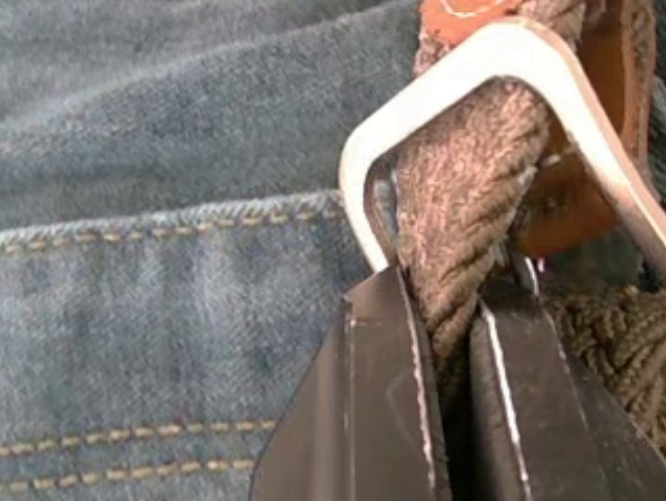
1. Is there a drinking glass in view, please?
No, there is no drinking glass in view.
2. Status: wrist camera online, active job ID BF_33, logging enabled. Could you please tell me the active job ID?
It's BF_33.
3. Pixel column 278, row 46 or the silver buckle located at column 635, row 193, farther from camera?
pixel column 278, row 46
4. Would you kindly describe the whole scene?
This is a close-up of blue denim fabric with rows of tan stitching, beside a brown woven belt with orange-brown leather parts and a shiny metal buckle. Two dark gripper fingers reach in from the bottom, on either side of a strip of the woven belt.
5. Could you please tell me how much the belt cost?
Sorry, the photo can't show that.
